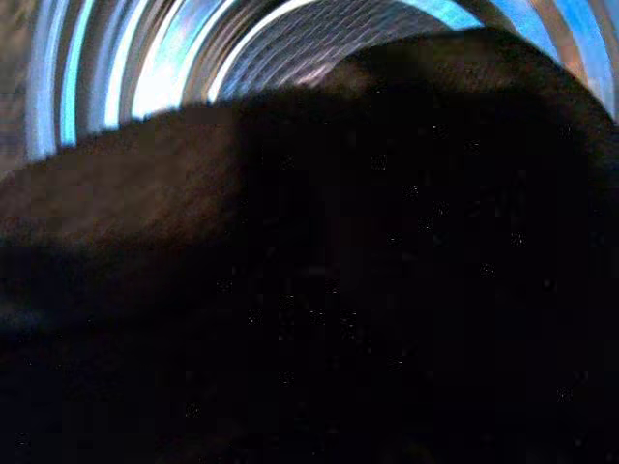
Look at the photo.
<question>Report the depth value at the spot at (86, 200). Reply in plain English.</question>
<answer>Measured from the camera, the spot at (86, 200) is 2.1 inches away.</answer>
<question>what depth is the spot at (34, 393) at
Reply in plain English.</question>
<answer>Along the camera's viewing axis, the spot at (34, 393) is 2.0 inches out.</answer>
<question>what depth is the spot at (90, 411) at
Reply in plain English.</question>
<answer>The depth of the spot at (90, 411) is 2.0 inches.</answer>
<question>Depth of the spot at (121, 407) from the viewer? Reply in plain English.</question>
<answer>The depth at the spot at (121, 407) is 2.0 inches.</answer>
